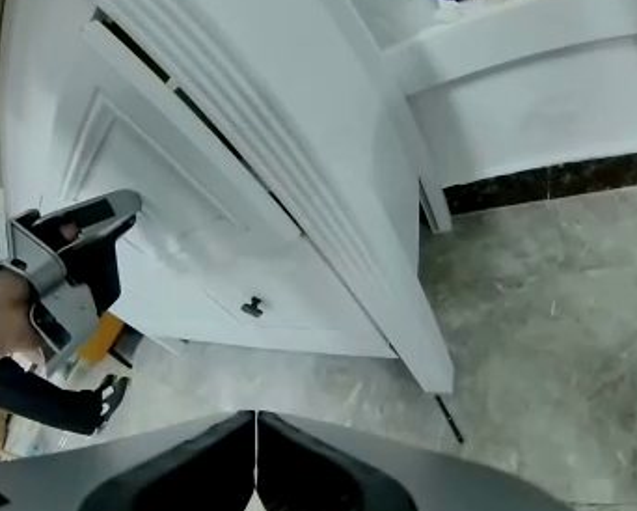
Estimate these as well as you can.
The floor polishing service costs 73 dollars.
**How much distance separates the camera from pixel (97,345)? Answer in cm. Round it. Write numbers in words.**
ninety-seven centimetres

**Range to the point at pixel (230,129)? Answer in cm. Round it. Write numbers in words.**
seventeen centimetres

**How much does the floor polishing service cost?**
73 dollars

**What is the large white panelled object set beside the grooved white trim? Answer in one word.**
Door

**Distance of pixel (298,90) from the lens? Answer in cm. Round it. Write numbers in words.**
seventeen centimetres

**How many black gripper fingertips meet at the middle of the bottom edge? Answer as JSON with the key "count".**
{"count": 2}

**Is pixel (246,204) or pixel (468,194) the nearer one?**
pixel (246,204)

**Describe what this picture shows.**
A tilted view of a white panelled door and its frame above a grey marbled floor, with a hand-held gripper and part of a person at the left.

